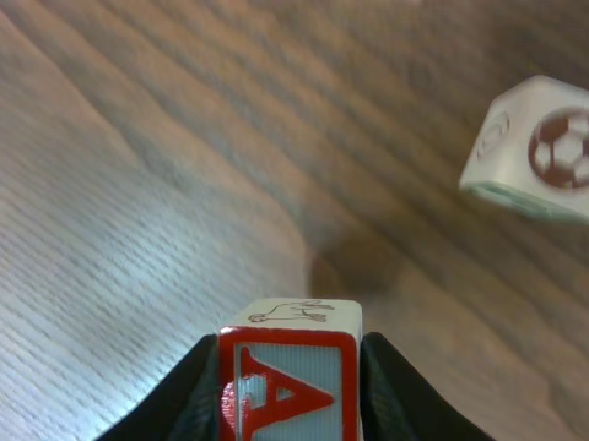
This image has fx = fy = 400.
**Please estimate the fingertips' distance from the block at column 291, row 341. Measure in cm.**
2 cm

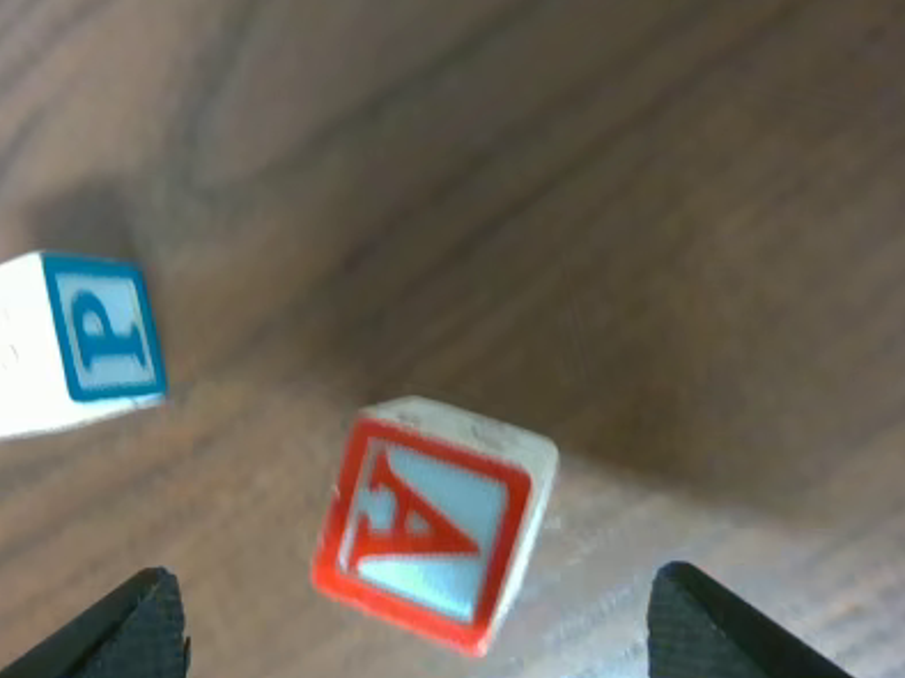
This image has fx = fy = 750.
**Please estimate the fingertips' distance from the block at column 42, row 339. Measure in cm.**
9 cm

